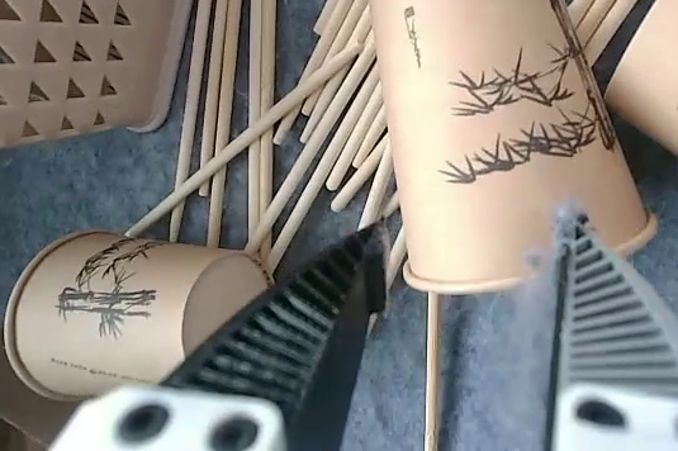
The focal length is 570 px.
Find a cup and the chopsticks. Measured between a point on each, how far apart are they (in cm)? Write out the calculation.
Cup: at (505, 96), depth ≈ 14.2 cm
Chopsticks: at (259, 34), depth ≈ 23.9 cm
Gap across the image ≈ 9.2 cm
Depth gap = 23.9 − 14.2 = 9.7 cm
Straight-line distance = √(gap across the image² + depth gap²) = √(9.2² + 9.7²) = 13.4 cm
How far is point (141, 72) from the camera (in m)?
0.253
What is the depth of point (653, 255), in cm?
19.7
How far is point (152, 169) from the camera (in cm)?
28.3
